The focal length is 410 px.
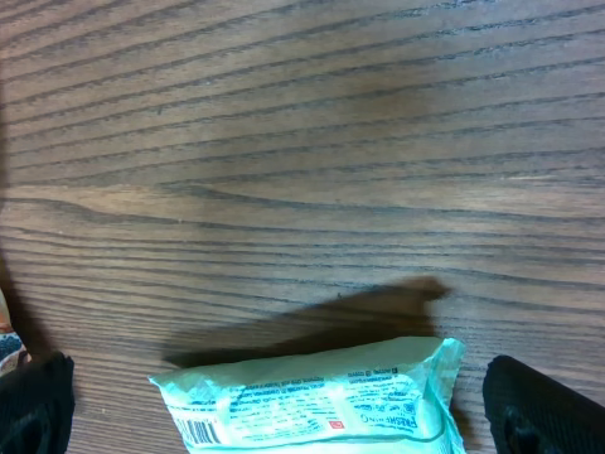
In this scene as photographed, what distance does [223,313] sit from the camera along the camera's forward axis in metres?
0.171

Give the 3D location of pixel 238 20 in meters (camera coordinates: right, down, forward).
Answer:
(-0.021, -0.067, 0.131)

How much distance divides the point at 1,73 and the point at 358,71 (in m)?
0.137

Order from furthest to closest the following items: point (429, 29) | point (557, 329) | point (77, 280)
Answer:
point (77, 280) → point (557, 329) → point (429, 29)

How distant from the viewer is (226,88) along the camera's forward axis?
13.9 centimetres

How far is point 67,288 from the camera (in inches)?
7.20

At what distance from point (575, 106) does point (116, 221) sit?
0.166 metres

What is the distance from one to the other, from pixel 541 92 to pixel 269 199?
3.64 inches

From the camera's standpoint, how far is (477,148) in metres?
0.131

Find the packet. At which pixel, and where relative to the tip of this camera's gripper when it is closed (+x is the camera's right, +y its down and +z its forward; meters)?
[318,397], offset (0.009, 0.025, 0.048)

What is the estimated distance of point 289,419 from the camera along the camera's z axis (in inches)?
5.85

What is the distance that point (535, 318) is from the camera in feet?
0.479

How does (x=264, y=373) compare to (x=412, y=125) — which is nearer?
(x=412, y=125)

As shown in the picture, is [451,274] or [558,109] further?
[451,274]

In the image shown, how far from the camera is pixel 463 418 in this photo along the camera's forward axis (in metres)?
0.165

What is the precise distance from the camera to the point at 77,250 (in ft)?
0.573

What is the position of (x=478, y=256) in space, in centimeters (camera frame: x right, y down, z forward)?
(6.0, 1.0, 14.3)

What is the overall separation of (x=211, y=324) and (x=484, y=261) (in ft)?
0.363
